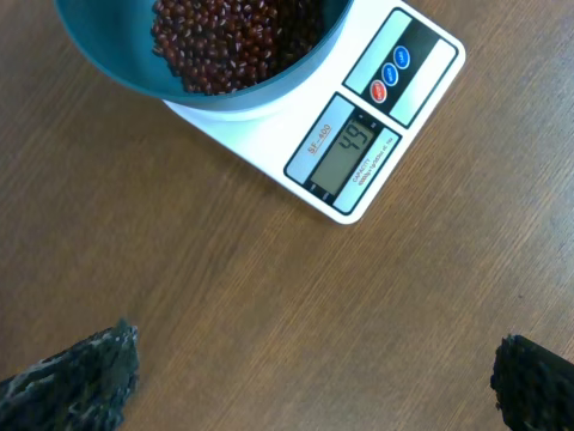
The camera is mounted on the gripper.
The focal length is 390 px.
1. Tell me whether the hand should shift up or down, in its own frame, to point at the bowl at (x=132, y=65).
In the tool frame, the vertical direction toward the bowl at (x=132, y=65) is up.
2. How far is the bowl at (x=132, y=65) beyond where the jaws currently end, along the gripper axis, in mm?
179 mm.
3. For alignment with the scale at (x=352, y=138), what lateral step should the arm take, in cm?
For the scale at (x=352, y=138): 2.1 cm to the right.
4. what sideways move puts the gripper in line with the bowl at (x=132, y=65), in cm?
11.5 cm to the left, approximately.
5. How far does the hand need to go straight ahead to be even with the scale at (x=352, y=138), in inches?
Estimated 7.7 in.
